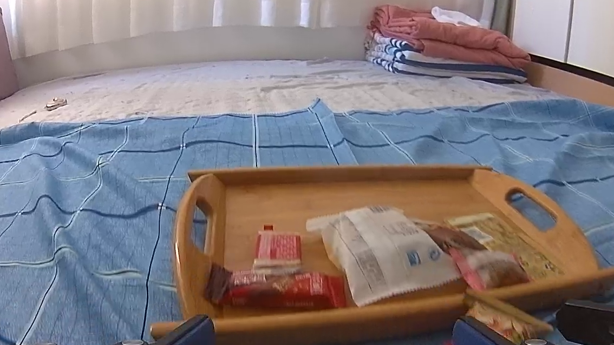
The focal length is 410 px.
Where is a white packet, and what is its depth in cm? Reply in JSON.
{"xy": [385, 255], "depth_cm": 28.9}
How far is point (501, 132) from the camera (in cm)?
74.3
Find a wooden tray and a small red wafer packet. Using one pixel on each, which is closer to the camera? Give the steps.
Wooden tray: at (237, 201), depth ≈ 40.4 cm
Small red wafer packet: at (310, 290), depth ≈ 26.4 cm
Comparison: 26.4 < 40.4
Answer: small red wafer packet
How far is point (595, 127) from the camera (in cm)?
83.1
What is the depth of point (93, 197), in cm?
39.8
